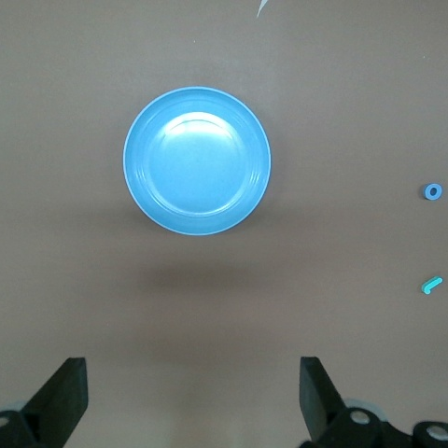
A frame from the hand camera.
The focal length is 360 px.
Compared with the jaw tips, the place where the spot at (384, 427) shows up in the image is lower.
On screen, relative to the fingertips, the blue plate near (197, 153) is higher.
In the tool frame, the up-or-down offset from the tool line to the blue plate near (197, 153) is 135 mm up.
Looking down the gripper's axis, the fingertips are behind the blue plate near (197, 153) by 350 mm.
